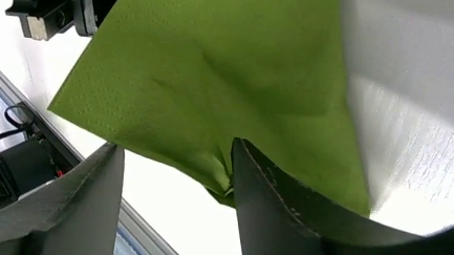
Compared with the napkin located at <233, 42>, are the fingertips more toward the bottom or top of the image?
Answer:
bottom
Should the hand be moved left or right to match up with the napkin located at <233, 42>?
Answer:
right
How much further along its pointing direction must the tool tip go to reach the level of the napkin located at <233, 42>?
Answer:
1.1 in
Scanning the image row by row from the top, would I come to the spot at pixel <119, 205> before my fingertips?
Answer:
no
